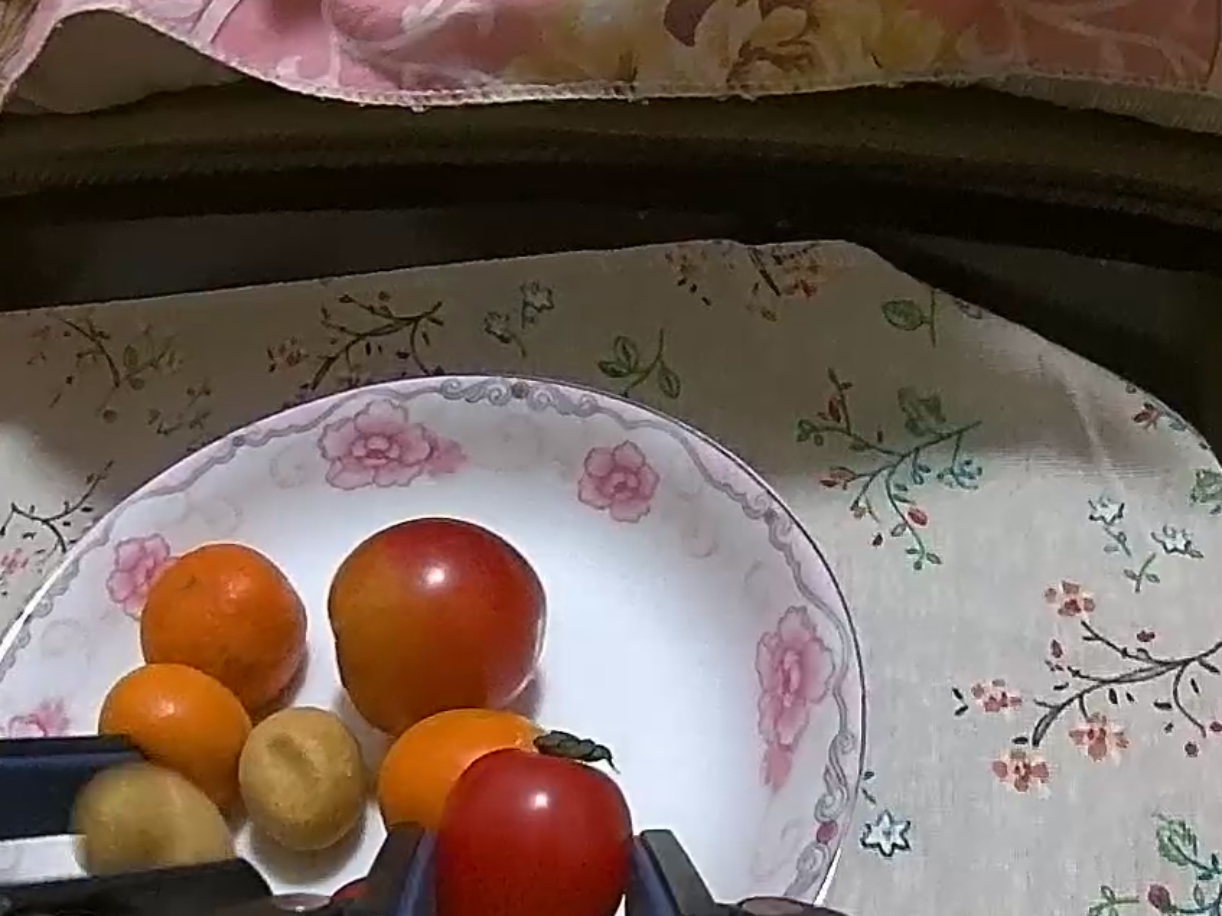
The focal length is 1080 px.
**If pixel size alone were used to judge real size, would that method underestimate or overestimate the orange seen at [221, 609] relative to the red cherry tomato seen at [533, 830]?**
underestimate

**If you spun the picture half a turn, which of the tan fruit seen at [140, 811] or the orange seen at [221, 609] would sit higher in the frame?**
the tan fruit

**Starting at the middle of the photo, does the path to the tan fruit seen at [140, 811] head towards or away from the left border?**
towards

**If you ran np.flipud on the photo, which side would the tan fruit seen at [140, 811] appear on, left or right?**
left

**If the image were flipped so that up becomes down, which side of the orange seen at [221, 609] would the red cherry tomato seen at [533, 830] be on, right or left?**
right

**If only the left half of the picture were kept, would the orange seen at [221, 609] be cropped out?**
no

